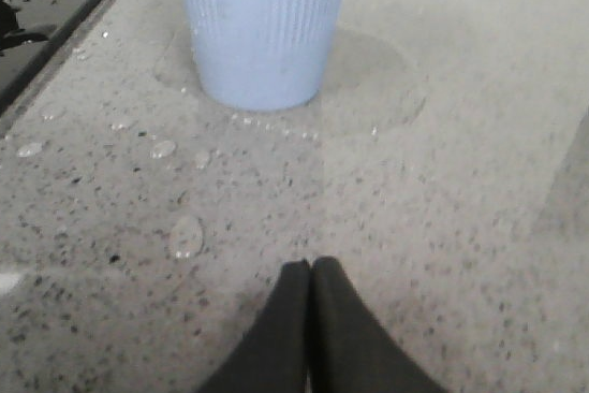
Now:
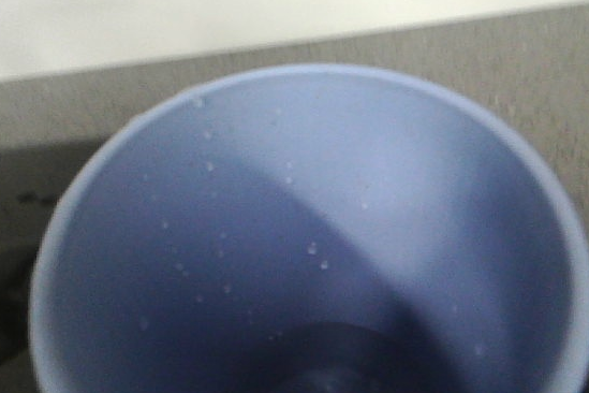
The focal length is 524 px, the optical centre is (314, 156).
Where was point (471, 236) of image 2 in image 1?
out of view
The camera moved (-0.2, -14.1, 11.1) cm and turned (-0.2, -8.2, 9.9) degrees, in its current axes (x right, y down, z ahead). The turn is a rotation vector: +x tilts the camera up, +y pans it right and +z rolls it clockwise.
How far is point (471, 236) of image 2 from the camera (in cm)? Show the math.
Same point in image 1: out of view, so can't triangulate
Estimated depth ≈ 8.8 cm
